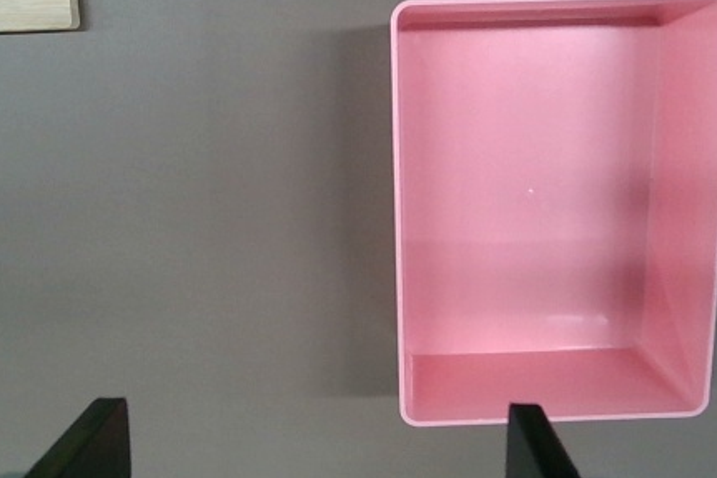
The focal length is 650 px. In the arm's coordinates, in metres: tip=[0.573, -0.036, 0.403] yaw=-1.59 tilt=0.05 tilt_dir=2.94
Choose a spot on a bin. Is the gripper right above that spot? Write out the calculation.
Bin: at (563, 408)
Where the gripper would land: (354, 170)
Offset right in the image ≈ 0.166 m
Offset up in the image ≈ -0.181 m
Image right, in the arm's axes = (cos(yaw), sin(yaw)) = (cos(-1.59), sin(-1.59)) = (-0.019, -1.000)
Image up, in the arm's axes = (-sin(yaw), cos(yaw)) = (1.000, -0.019)
Move = offset right · image right + offset up · image up = 0.166 · (-0.019, -1.000) + (-0.181) · (1.000, -0.019) = (-0.184, -0.163) m
Goal = tip + move = (0.573, -0.036) + (-0.184, -0.163) = (0.389, -0.199) m
Length of the move = √((-0.184)² + (-0.163)²) = 0.246 m
Lined up (within 0.02 m)? 0.246 ≥ 0.02, so no
